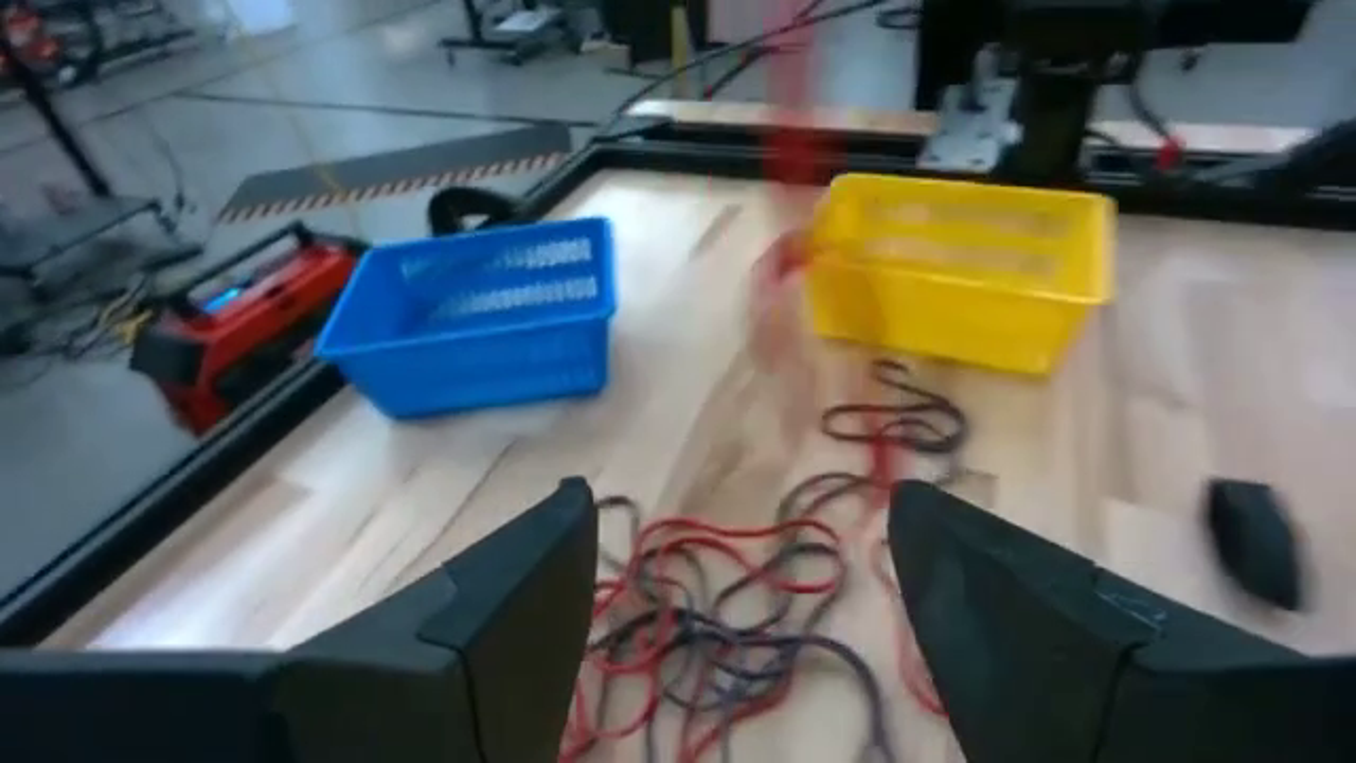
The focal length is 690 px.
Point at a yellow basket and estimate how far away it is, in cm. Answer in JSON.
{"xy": [990, 289], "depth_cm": 32.7}
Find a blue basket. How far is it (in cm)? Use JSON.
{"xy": [473, 310], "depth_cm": 44.2}
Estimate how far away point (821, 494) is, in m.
0.310
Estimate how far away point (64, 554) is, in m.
0.302
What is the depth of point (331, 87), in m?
4.034
